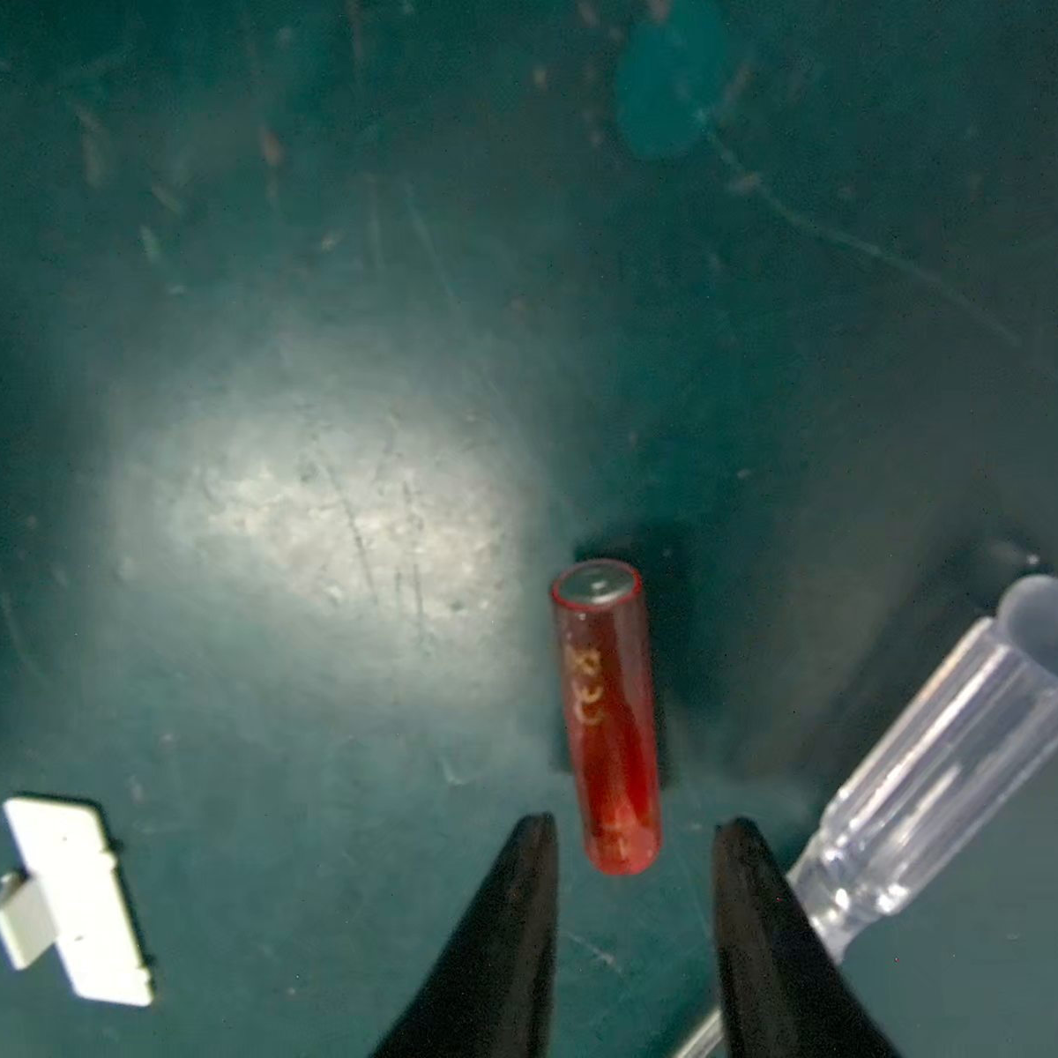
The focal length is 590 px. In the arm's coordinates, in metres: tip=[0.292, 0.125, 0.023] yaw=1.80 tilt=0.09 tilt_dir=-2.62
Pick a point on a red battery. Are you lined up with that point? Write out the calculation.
Red battery: pixel (605, 713)
Going straight down, the gripper lands at: (620, 839)
Gap right in the picture ~ -0.003 m
Gap up in the picture ~ 0.023 m
Picture right, in the arm's axes = (cos(yaw), sin(yaw)) = (cos(1.80), sin(1.80)) = (-0.227, 0.974)
Picture up, in the arm's axes = (-sin(yaw), cos(yaw)) = (-0.974, -0.227)
Move = gap right * picture right + gap up * picture up = -0.003 * (-0.227, 0.974) + 0.023 * (-0.974, -0.227) = (-0.022, -0.008) m
Goal = tip + move = (0.292, 0.125) + (-0.022, -0.008) = (0.270, 0.117) m
Distance to move = sqrt((-0.022)**2 + (-0.008)**2) = 0.023 m
Lined up (within 0.02 m)? 0.023 >= 0.02, so no
